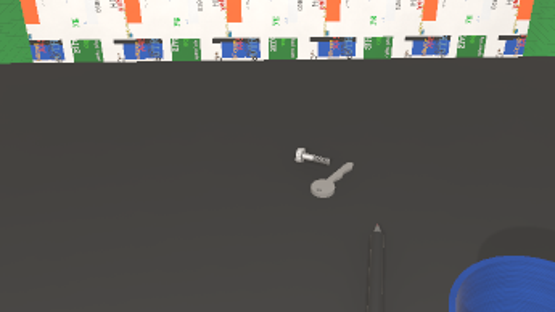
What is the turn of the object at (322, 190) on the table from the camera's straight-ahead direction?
about 30 deg
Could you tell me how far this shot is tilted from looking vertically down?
about 56 deg
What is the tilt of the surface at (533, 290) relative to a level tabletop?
about 83 deg
